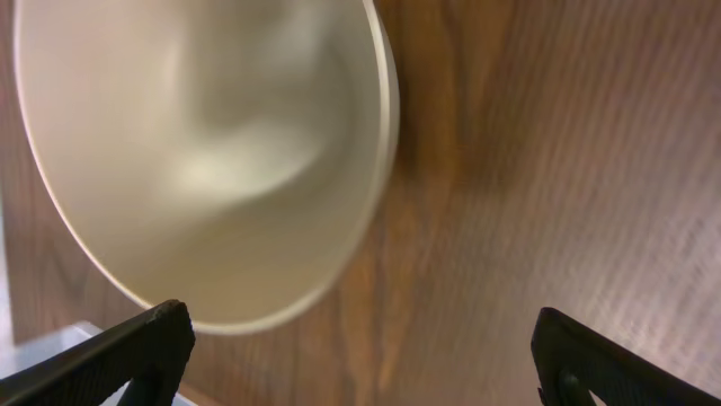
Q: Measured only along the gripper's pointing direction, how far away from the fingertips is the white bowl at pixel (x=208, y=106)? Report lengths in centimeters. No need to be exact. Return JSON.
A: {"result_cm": 13}
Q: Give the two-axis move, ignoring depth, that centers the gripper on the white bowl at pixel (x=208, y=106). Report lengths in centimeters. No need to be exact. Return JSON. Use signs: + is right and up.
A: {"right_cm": -8, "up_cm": 4}
